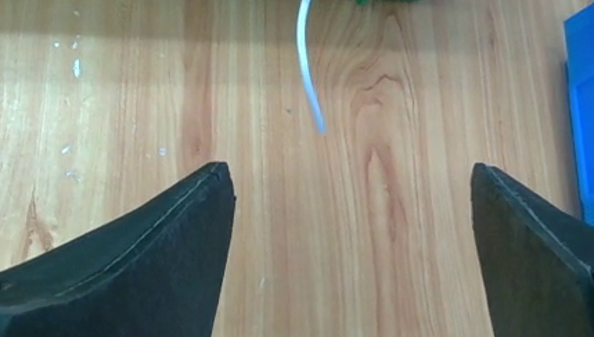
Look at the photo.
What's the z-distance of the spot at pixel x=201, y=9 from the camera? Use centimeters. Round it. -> The camera is 30 cm from the spot at pixel x=201, y=9.
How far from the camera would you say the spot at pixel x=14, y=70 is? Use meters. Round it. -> About 0.27 m from the camera.
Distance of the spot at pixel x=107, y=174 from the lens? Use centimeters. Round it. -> About 27 cm.
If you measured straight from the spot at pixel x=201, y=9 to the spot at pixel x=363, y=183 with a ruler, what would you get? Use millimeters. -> About 121 mm, straight-line.
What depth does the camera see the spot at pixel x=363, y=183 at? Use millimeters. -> Its depth is about 305 mm.
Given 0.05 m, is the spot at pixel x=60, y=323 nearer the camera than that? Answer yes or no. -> no
